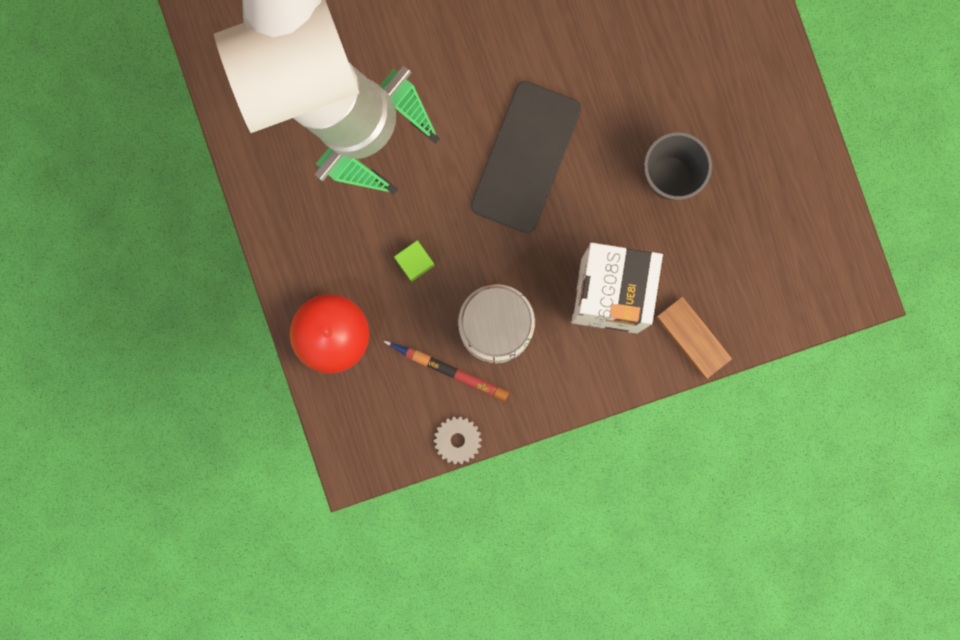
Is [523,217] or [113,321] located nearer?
[523,217]

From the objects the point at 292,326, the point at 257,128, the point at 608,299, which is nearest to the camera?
the point at 257,128

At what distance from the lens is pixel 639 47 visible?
2.346m

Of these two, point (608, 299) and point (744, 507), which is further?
point (744, 507)

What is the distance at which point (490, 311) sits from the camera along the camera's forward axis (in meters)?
2.201

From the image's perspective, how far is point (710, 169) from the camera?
223.8 cm

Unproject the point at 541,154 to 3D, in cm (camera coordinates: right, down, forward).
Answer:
(6.6, -17.8, 233.1)

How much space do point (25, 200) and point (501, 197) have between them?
912 mm

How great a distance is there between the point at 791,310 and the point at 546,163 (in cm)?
30.7

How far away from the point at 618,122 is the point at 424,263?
0.261m

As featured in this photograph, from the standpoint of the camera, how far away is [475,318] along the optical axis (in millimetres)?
2201

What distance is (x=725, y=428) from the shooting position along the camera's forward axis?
2955mm

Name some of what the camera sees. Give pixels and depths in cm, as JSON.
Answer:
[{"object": "box", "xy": [617, 288], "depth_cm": 212.9}, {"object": "cube", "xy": [414, 261], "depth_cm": 230.3}]

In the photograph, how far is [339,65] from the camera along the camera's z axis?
5.960 ft

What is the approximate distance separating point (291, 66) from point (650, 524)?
4.258ft

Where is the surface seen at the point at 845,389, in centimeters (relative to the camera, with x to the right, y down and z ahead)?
(49.8, 9.5, 295.8)

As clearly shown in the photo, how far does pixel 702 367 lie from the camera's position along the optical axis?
2301mm

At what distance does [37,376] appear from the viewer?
2.960m
